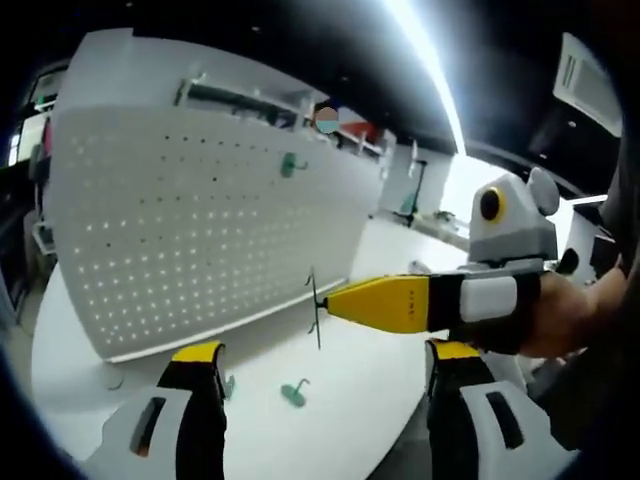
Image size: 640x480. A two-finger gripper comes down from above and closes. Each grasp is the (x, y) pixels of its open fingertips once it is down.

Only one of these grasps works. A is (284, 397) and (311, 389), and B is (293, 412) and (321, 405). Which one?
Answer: A

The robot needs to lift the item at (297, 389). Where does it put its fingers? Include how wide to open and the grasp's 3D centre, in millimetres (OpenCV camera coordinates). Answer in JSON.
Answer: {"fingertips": [[281, 391], [312, 390]], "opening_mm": 51, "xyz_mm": [-41, 230, 275]}

